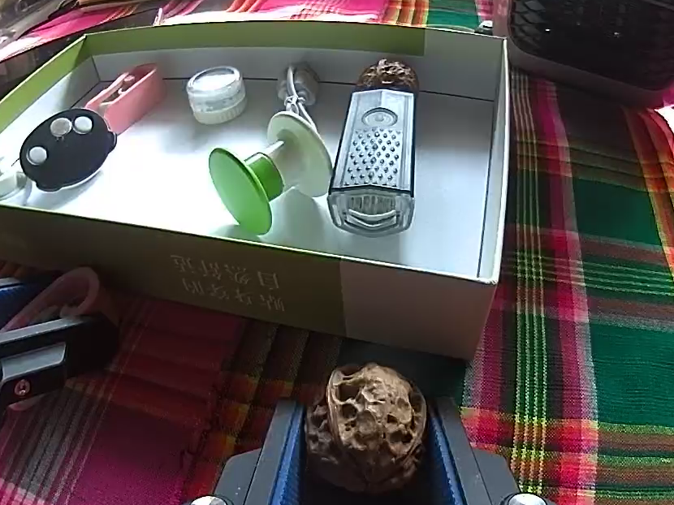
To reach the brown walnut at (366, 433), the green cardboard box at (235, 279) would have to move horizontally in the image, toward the right.
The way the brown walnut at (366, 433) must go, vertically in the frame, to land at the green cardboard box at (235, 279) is up.
